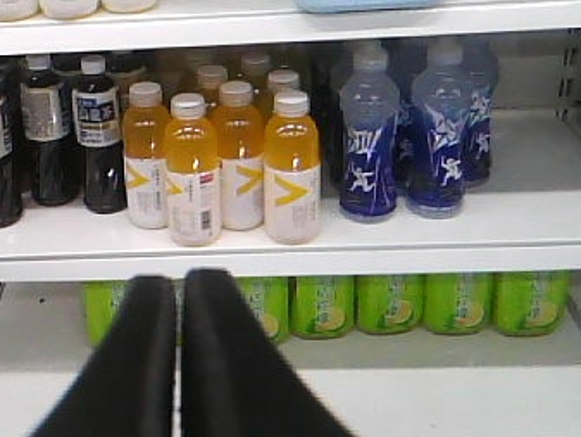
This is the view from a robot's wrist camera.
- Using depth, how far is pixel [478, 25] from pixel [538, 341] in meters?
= 0.58
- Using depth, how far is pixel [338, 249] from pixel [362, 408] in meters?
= 0.26
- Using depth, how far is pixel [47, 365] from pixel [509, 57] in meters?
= 0.83
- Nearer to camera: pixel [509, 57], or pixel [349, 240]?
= pixel [349, 240]
